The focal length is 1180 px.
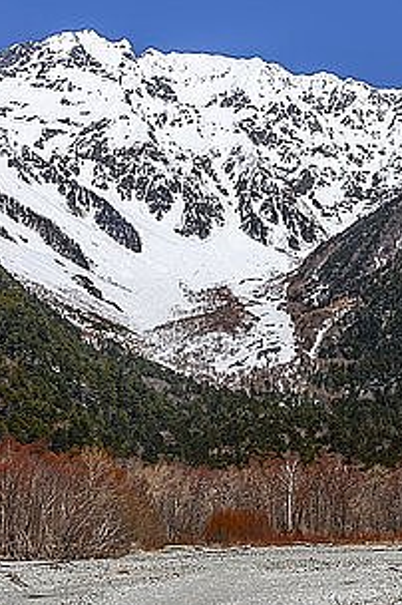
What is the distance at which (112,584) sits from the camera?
68.3m

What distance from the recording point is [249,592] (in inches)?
2370

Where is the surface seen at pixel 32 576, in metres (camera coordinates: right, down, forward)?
(-10.65, 17.35, 74.26)

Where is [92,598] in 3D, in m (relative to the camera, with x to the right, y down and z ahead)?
(-5.43, 14.76, 58.27)

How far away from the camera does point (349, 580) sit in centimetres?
6731

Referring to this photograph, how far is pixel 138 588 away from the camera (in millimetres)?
64061

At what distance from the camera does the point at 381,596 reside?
5541 cm

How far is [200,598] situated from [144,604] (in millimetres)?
4022

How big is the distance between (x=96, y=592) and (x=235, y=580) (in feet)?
34.1

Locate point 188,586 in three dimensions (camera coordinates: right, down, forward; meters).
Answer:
(-0.75, 15.90, 65.19)

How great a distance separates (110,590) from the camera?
209 feet

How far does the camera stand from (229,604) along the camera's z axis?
53865 millimetres

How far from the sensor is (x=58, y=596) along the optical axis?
197 ft

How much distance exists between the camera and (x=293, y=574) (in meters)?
73.9
